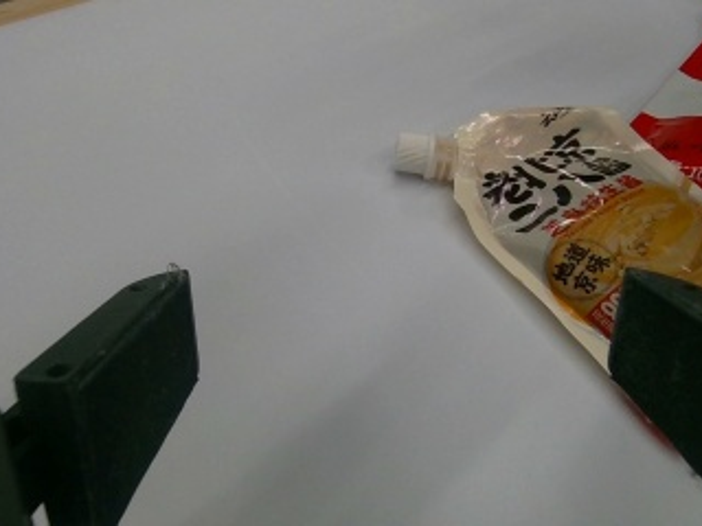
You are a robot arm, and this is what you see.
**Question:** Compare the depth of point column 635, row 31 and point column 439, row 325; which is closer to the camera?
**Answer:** point column 439, row 325

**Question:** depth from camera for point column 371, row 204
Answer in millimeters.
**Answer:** approximately 210mm

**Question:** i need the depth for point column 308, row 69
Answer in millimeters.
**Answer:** approximately 277mm

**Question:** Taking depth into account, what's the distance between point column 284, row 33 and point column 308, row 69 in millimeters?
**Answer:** approximately 45mm

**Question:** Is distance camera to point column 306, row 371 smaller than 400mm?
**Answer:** yep

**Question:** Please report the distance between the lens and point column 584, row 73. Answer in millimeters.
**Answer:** approximately 276mm

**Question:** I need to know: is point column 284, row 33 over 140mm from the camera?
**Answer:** yep

